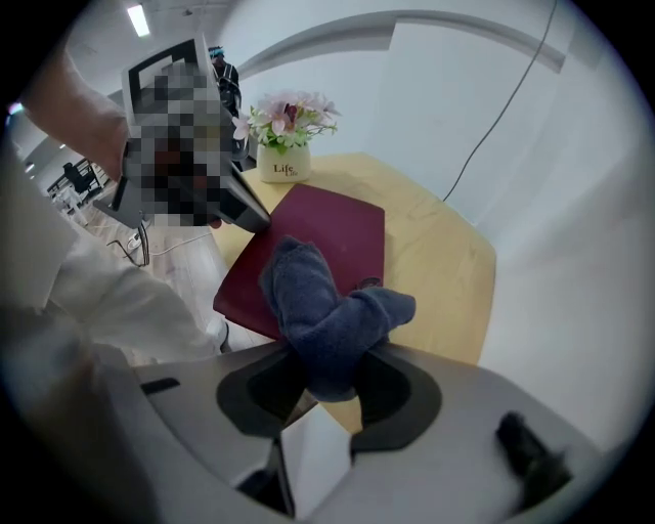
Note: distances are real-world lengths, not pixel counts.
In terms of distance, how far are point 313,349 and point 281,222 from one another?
0.507 ft

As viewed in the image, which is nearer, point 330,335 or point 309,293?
point 330,335

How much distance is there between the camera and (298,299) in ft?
0.316

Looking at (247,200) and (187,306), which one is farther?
(187,306)

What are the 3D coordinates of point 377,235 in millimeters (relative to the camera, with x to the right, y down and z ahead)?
(65, -35, 204)

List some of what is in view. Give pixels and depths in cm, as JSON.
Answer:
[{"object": "dark blue cloth", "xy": [329, 317], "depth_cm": 8.6}]

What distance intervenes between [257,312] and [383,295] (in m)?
0.103

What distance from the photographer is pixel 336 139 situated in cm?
82.5

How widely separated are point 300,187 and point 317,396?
10.34 inches

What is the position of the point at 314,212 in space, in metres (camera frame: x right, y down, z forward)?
(-0.020, -0.068, 0.208)

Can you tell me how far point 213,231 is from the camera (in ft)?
0.709

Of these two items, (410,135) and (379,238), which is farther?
(410,135)

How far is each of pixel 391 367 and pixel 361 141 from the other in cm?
96.6

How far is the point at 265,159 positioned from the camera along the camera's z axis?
27.1cm

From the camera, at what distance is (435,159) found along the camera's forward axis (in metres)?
0.499

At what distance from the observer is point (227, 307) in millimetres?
121

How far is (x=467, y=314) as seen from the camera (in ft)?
0.695

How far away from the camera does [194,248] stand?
1.008 metres
